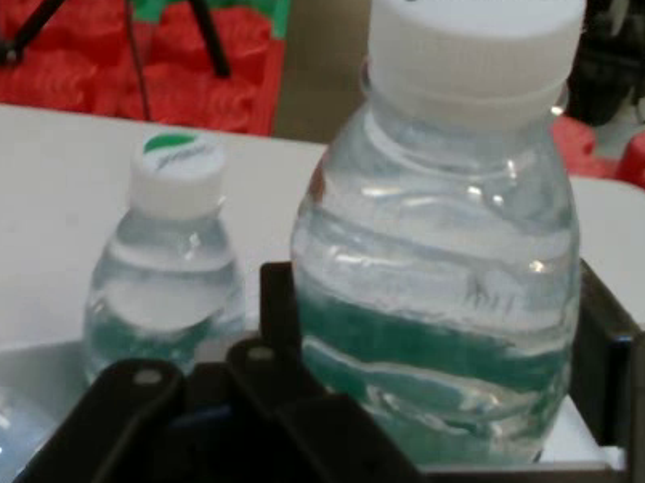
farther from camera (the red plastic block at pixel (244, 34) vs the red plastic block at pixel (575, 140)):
The red plastic block at pixel (244, 34).
